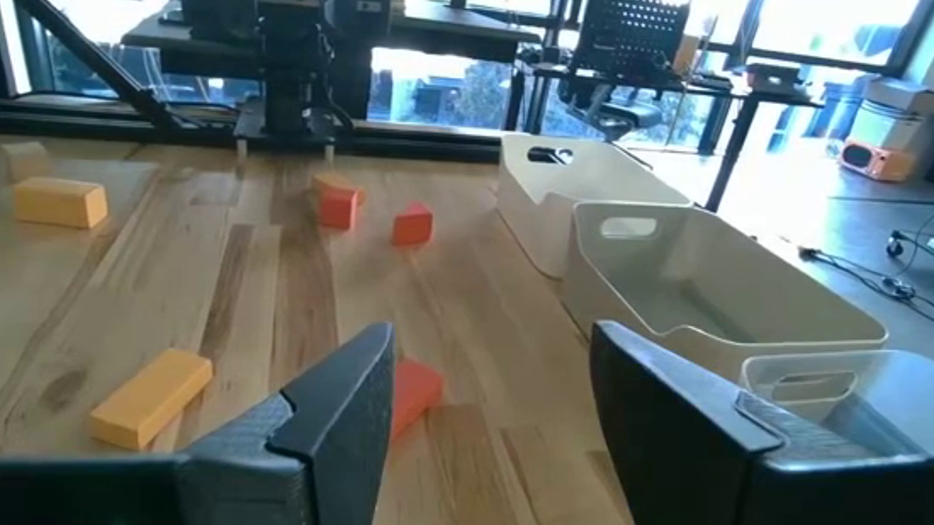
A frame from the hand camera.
object length the orange bar (centimetres)	6.4
the orange bar depth (from camera) (centimetres)	28.9
the red block at (408, 388) distance from the orange bar at (150, 396) (centimetres)	13.9
